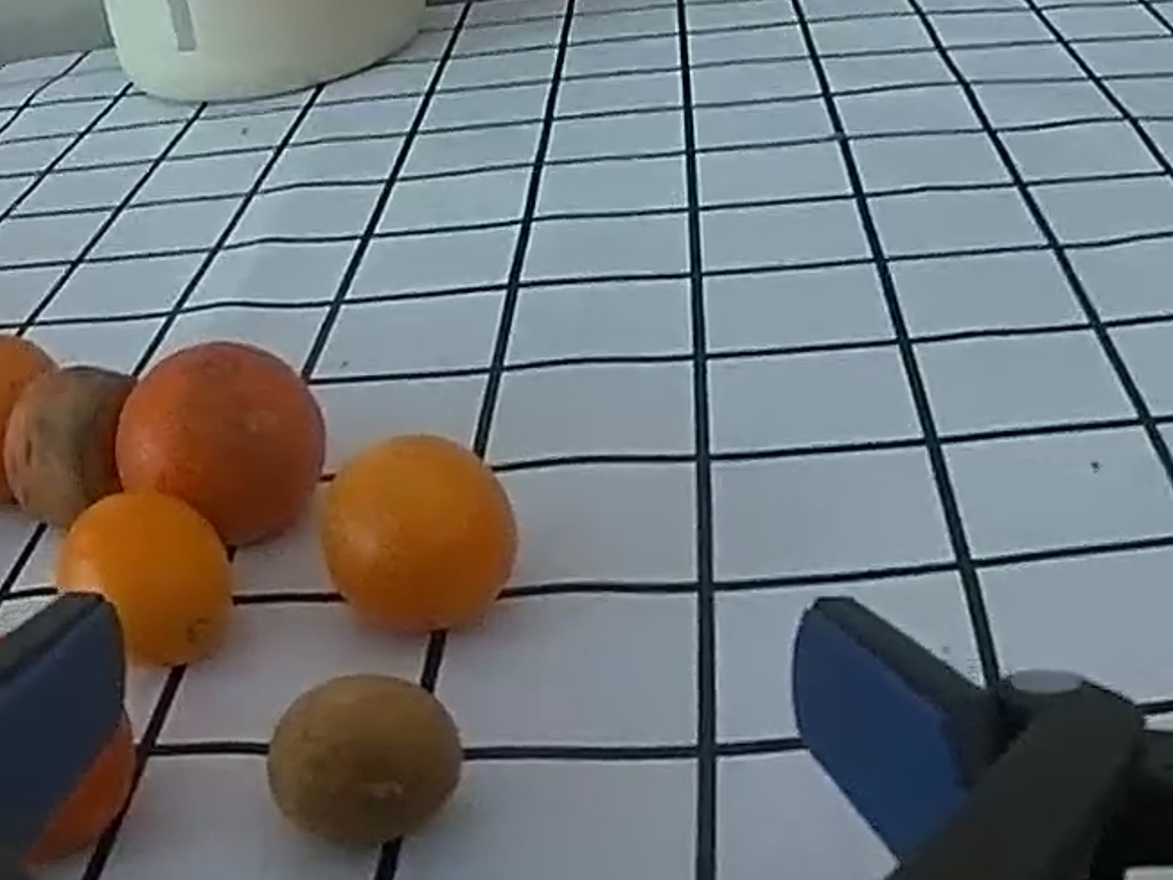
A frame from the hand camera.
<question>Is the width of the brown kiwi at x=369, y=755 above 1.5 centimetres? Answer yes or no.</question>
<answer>yes</answer>
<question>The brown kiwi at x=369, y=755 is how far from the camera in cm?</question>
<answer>~18.2 centimetres</answer>
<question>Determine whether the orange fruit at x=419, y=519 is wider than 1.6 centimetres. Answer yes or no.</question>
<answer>yes</answer>
